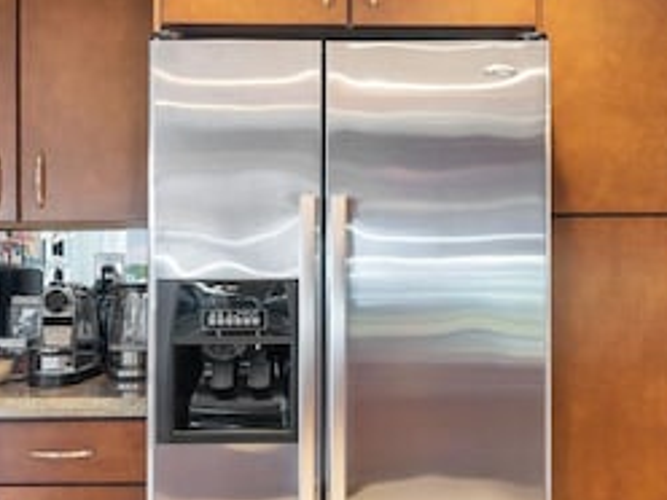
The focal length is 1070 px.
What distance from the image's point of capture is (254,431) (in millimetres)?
2557

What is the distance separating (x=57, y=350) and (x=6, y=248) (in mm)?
505

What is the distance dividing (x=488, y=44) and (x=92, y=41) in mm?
1179

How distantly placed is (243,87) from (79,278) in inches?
44.4

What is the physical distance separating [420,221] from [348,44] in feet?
1.49

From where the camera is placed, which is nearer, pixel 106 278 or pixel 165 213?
pixel 165 213

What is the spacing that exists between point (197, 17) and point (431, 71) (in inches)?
23.6

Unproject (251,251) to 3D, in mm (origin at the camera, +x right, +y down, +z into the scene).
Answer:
(-192, 4, 2524)

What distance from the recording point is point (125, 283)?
3328 millimetres

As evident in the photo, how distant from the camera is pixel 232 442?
2.54 meters

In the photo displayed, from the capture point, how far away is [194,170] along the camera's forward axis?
253 centimetres

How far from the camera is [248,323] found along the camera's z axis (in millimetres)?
2595

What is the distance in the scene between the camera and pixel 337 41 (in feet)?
8.43

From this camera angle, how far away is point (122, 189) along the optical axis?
10.1ft

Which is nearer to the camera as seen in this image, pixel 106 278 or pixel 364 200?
pixel 364 200

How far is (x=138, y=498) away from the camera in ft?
8.95

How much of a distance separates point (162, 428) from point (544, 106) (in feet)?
3.87

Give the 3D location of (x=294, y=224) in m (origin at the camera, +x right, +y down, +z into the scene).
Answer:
(-0.09, -0.06, 2.52)

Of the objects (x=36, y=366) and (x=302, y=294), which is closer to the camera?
(x=302, y=294)

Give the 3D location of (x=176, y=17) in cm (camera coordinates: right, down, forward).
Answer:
(-39, -57, 266)

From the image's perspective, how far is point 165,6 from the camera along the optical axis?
2656 mm
